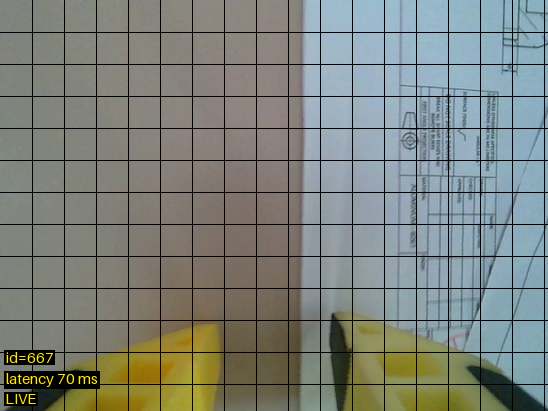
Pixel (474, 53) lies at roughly 10.8 cm from the camera.
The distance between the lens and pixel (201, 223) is 10.1 cm.
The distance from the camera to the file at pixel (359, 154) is 10.6 cm.
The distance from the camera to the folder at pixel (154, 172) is 9.9 cm.
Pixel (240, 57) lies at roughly 10.1 cm from the camera.
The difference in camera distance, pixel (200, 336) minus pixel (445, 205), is -2.6 cm.
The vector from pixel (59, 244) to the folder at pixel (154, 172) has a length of 3.5 cm.
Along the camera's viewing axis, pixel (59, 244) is 9.7 cm out.
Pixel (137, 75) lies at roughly 9.9 cm from the camera.
